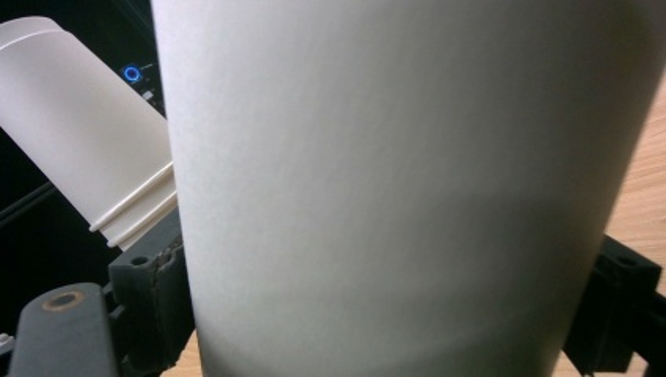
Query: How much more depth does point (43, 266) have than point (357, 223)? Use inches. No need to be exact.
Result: 42 inches
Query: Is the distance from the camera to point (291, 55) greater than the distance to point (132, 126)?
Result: no
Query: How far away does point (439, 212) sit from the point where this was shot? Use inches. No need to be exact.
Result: 2 inches
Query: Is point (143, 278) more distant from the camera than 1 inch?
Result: yes
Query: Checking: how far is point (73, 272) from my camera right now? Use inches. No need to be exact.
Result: 46 inches
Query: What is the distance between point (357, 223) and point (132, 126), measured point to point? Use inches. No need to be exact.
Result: 8 inches
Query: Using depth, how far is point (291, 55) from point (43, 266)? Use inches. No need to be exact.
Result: 58 inches
